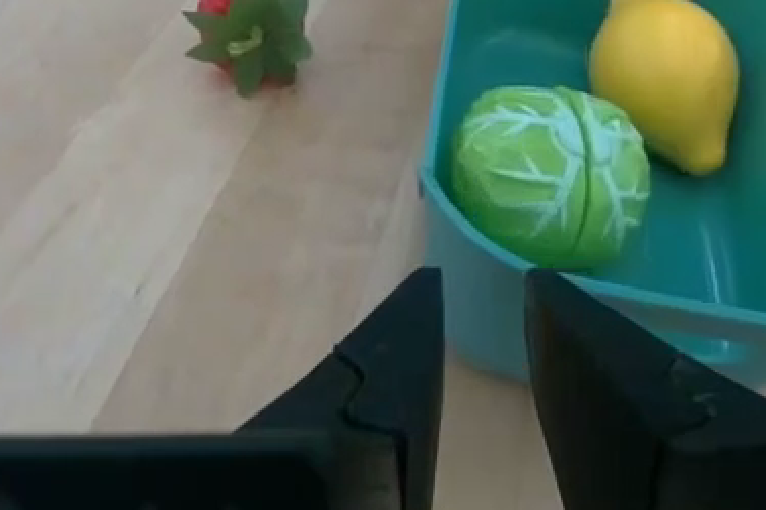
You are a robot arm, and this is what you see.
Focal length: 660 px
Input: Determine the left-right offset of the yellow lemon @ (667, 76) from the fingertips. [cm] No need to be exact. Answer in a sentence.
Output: The side offset from the fingertips to the yellow lemon @ (667, 76) works out to 6 centimetres right.
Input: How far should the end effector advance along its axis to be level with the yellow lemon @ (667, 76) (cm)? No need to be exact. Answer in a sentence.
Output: Along the gripper's pointing direction, the yellow lemon @ (667, 76) lies ahead of the fingertips by 10 centimetres.
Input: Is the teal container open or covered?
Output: Open at the top
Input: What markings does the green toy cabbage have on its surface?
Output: It has pale, branching lines that look like leaf veins.
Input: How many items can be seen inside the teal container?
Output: There are two items visible inside it.
